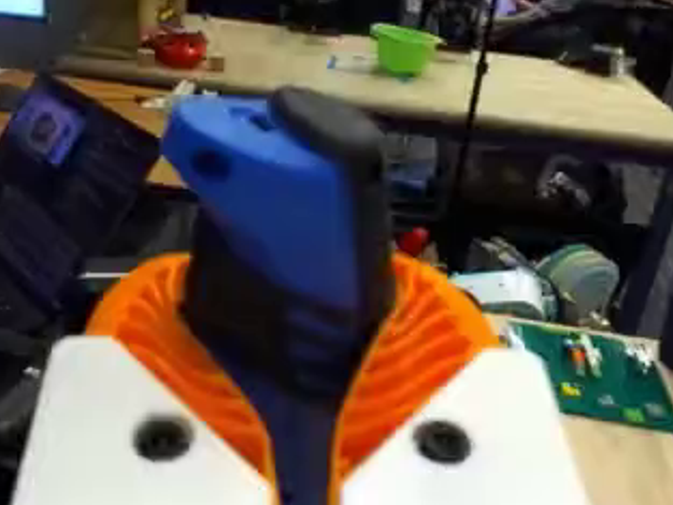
Quick one: depth of the surface at x=52, y=213 in m? Format: JSON Answer: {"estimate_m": 0.86}
Quick one: depth of the surface at x=170, y=78 in m? Format: JSON Answer: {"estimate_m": 2.11}
Quick one: depth of the surface at x=136, y=48 in m? Format: JSON Answer: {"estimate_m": 2.29}
